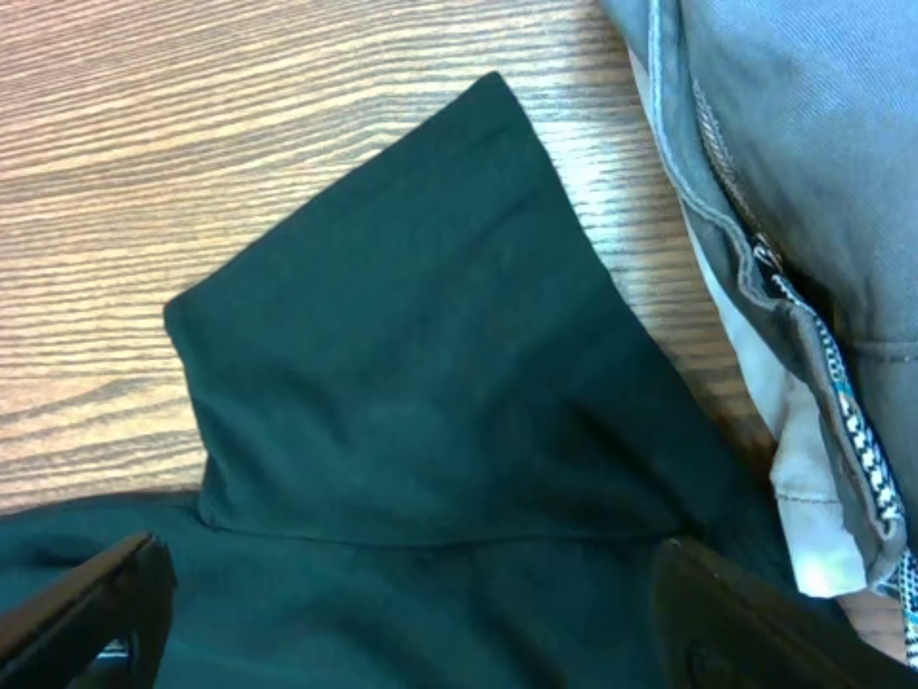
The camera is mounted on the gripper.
> Image-space vertical direction needed to move the black garment located at [467, 450] onto the grey garment located at [842, 111]: up or down?
up
> What direction should the gripper shift laterally to get closer to the grey garment located at [842, 111]?
right
> To place the black garment located at [467, 450] at the grey garment located at [842, 111], which direction across the image would it travel, left or right?
right
> Using the black garment located at [467, 450] as the baseline, is the grey garment located at [842, 111] farther from the camera or closer to it?
closer
